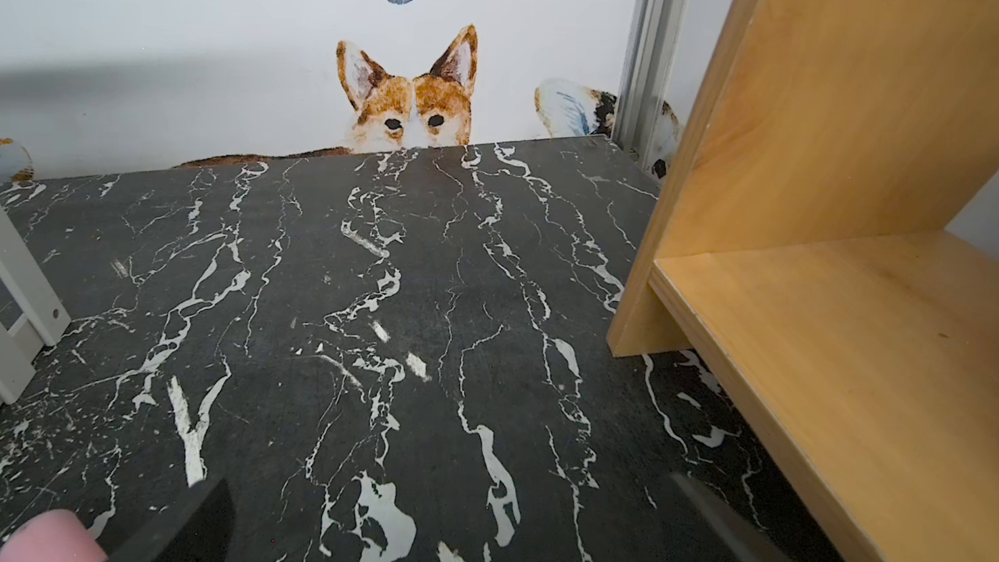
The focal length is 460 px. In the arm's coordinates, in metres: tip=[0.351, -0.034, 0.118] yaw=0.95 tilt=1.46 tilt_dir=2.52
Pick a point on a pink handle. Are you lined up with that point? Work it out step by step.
Pink handle: at (48, 555)
Spot straight below the gripper: below the picture
Gap right in the picture ≈ -0.152 m
Gap up in the picture ≈ 0.029 m
Picture right, in the arm's axes = (cos(yaw), sin(yaw)) = (cos(0.95), sin(0.95)) = (0.582, 0.813)
Picture up, in the arm's axes = (-sin(yaw), cos(yaw)) = (-0.813, 0.582)
Move = gap right × picture right + gap up × picture up = -0.152 × (0.582, 0.813) + 0.029 × (-0.813, 0.582) = (-0.112, -0.107) m
Goal = tip + move = (0.351, -0.034) + (-0.112, -0.107) = (0.239, -0.141) m
Length of the move = √((-0.112)² + (-0.107)²) = 0.155 m
Lined up (within 0.02 m)? 0.155 ≥ 0.02, so no
